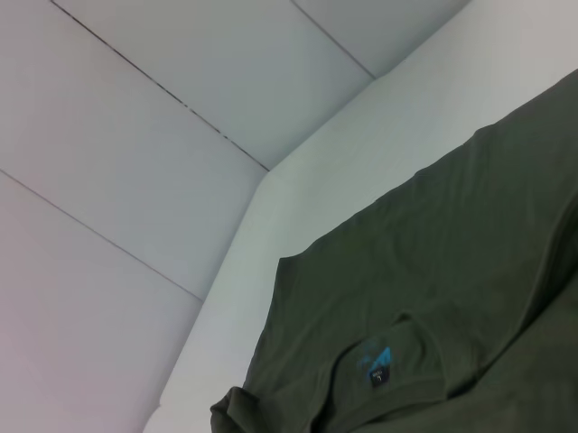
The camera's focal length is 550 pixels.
Operator: I want to know how far the point at <60, 133> is from the camera. In inches, please. Number only.
Robot: 40.7
Operator: For the point at <364, 73> and the shirt seen at <452, 270>, which is farther from the camera?
Robot: point at <364, 73>
Operator: Is the point at <317, 152> or the point at <481, 259> the nearer one?
Robot: point at <481, 259>
